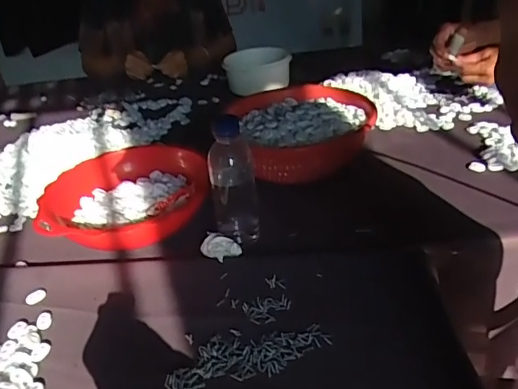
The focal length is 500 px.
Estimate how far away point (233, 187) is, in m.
0.623
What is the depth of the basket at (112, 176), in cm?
72.2
